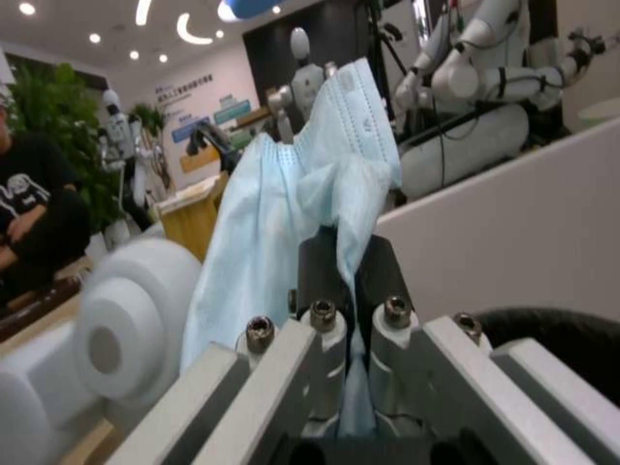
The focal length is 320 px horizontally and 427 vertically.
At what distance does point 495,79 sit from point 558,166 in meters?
0.47

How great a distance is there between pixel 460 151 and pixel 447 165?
59mm

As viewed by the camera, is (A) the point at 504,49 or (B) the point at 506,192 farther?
(A) the point at 504,49

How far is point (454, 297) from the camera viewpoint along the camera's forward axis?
2.290 feet

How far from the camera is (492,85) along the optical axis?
40.45 inches

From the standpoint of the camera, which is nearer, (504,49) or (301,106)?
(504,49)

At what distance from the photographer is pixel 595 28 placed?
1.60m

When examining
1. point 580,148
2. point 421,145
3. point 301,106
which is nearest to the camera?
point 580,148

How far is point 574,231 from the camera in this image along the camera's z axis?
2.253ft

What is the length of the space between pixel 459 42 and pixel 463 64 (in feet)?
0.20

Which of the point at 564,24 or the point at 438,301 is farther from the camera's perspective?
the point at 564,24

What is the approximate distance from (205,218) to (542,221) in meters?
1.86

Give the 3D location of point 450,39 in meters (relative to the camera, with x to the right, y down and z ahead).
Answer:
(0.558, -0.576, 1.261)

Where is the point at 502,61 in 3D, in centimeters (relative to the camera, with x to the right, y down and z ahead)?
(64.3, -42.9, 105.6)

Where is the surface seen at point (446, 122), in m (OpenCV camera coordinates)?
(0.513, -0.310, 1.193)

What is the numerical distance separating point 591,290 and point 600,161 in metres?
0.22

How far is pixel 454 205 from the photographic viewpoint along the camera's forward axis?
2.148ft

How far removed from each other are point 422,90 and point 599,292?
92.2 centimetres

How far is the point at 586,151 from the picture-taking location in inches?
25.68

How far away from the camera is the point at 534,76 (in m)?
1.06

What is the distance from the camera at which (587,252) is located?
2.293 feet

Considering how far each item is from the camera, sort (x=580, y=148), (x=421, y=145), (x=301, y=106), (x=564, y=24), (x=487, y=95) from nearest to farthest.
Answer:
(x=580, y=148)
(x=487, y=95)
(x=421, y=145)
(x=564, y=24)
(x=301, y=106)

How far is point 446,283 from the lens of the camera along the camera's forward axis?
2.260ft
